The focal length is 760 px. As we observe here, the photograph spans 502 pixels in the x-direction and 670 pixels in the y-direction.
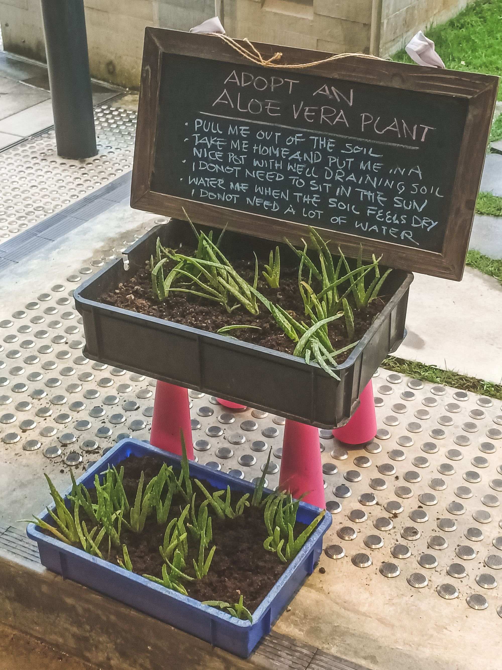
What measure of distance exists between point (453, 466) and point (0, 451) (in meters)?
1.79

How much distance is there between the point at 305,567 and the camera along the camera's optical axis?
2402mm

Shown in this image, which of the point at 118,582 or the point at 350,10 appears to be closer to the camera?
the point at 118,582

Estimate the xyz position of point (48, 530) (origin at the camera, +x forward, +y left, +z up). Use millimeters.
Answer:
(2367, 632, -610)

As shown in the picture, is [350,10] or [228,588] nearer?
[228,588]

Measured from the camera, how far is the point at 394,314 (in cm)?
232

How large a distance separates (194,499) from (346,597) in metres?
0.58

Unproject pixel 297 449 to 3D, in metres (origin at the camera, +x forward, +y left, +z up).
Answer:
(2.50, -0.15, -0.38)

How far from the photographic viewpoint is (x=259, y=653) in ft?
7.06

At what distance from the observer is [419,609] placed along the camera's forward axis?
236 centimetres

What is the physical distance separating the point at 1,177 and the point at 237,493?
146 inches

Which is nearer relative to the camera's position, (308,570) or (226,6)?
(308,570)

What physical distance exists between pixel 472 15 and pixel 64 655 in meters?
8.26

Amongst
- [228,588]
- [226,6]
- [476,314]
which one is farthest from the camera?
[226,6]

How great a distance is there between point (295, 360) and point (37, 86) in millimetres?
5972

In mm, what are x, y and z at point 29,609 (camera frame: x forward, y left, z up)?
(2518, 738, -912)

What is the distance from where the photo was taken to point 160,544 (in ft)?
7.61

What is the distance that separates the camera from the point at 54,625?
248 centimetres

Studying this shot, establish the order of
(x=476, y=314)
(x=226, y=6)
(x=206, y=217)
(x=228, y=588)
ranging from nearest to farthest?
(x=228, y=588) < (x=206, y=217) < (x=476, y=314) < (x=226, y=6)

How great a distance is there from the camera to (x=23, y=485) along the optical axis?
2.86 m

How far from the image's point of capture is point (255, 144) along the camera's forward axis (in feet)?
8.01

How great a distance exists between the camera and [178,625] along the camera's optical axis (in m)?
2.20

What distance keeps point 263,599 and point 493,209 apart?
11.8 feet
